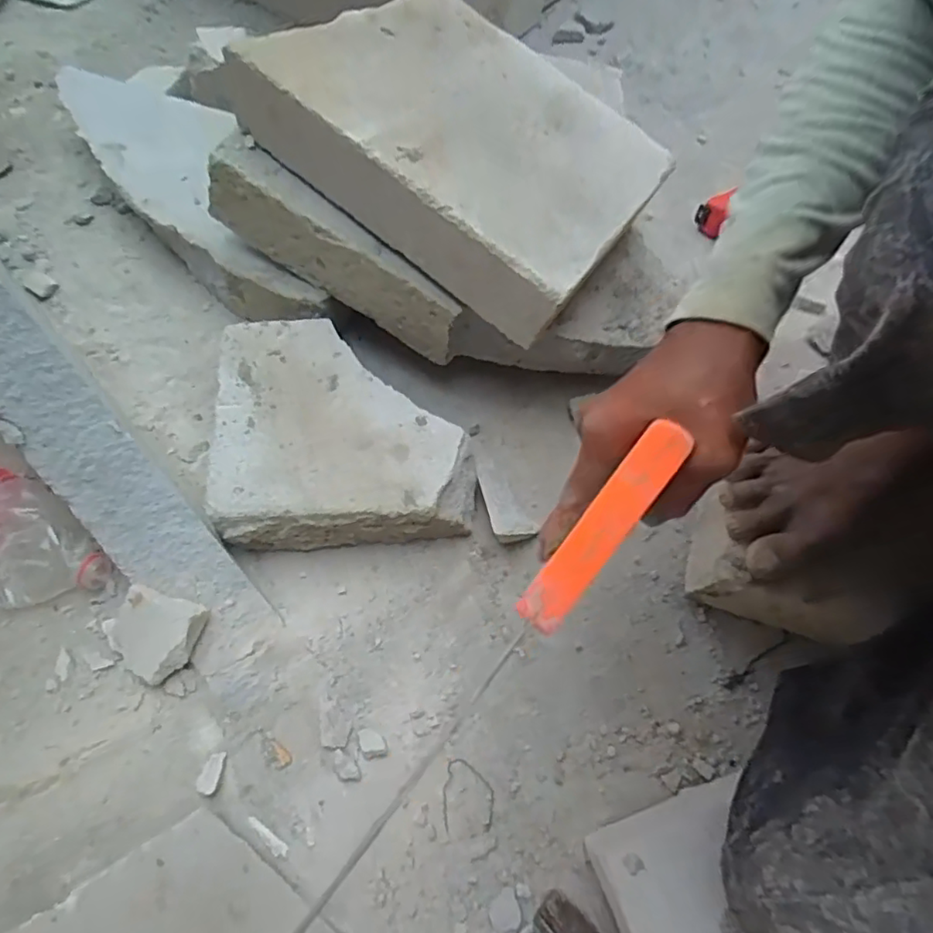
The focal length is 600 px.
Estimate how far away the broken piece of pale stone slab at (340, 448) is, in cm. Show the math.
Endpoints: (205, 477), (475, 477)
Actual size ≈ 25.1 cm
Size in the image = 475 - 205 = 270 px
Distance from the camera = focal length × actual size / size in the image = 600 × 25.1 / 270 = 55.8 cm
